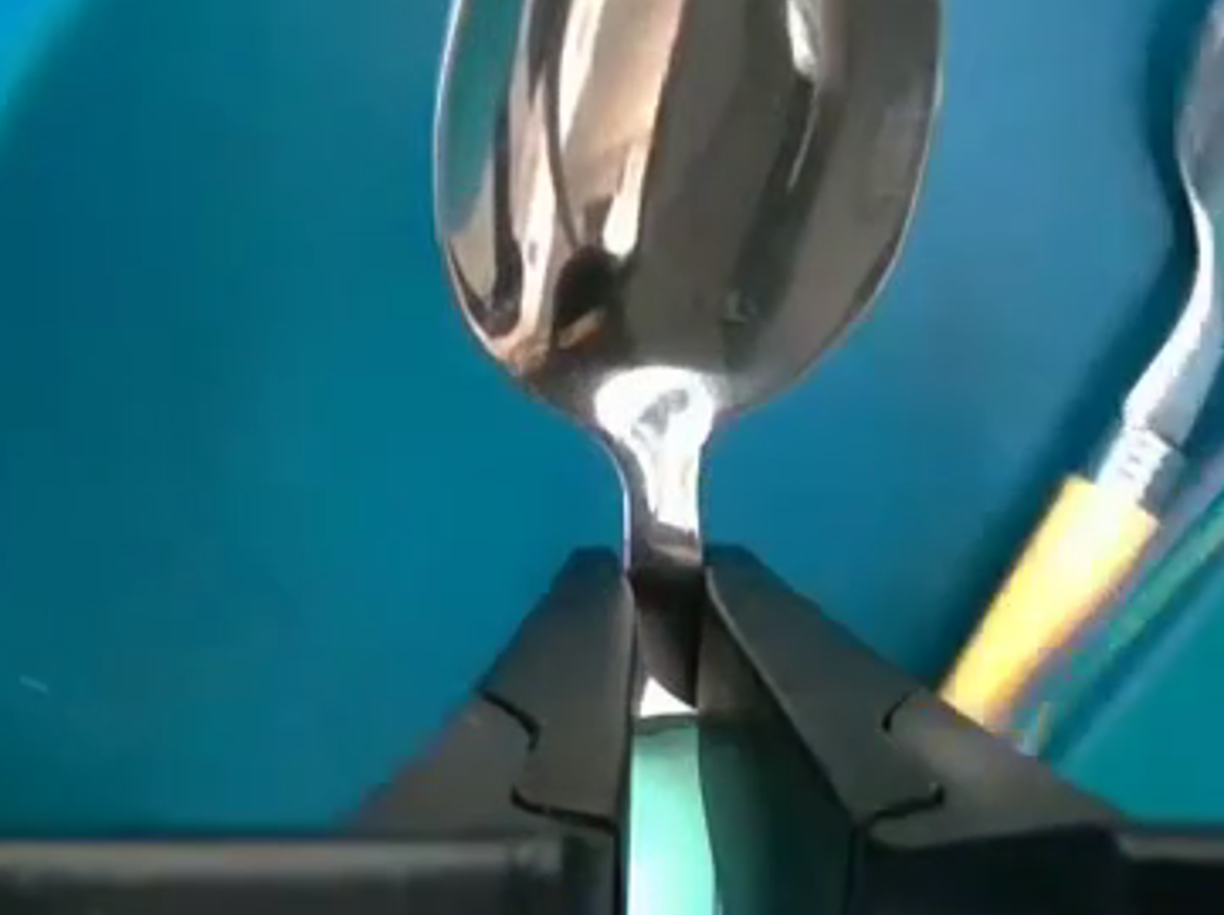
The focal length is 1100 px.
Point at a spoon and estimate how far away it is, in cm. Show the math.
Location: (689, 83)
Edge pixels: (442, 240), (900, 240)
Apparent size = 900 - 442 = 458 px
Actual size ≈ 4.1 cm
Depth = focal length · actual size / apparent size = 1100 · 4.1 / 458 = 9.8 cm
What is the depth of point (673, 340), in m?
0.095
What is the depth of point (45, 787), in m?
0.141
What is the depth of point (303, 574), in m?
0.139
